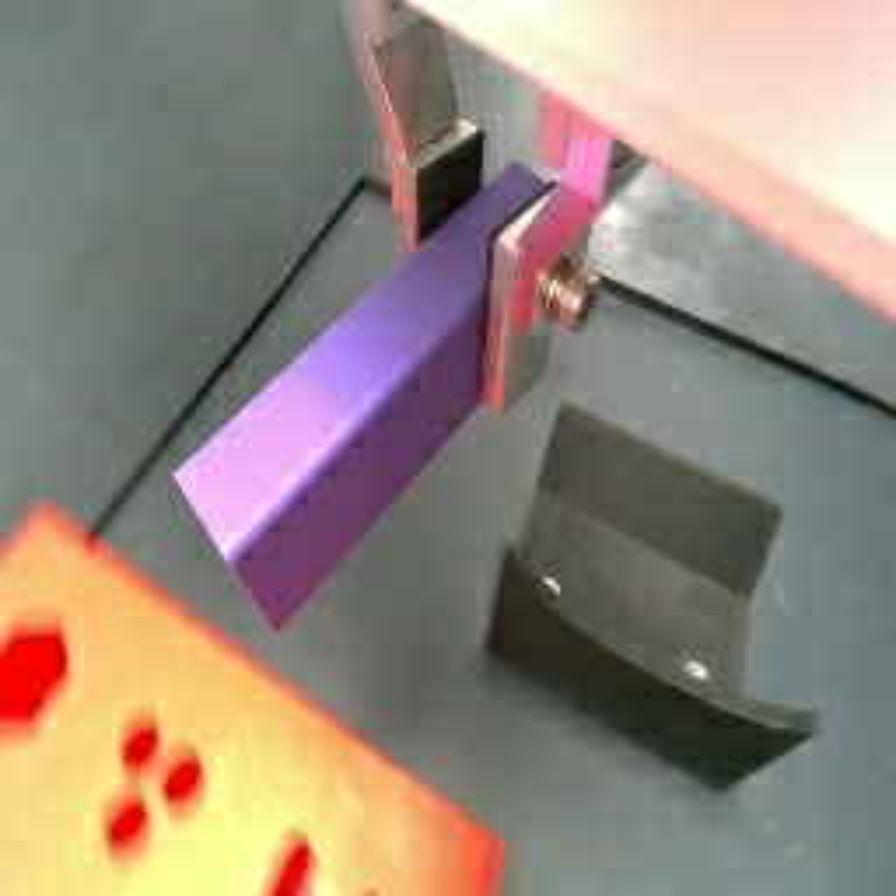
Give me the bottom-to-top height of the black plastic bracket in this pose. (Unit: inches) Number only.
3

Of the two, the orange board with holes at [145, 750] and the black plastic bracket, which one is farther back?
black plastic bracket

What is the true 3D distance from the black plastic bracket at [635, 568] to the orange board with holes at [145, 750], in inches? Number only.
9

